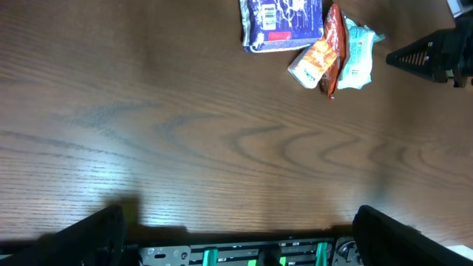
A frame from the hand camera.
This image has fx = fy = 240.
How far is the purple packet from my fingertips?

About 32.5 cm

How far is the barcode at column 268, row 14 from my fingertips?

About 31.9 cm

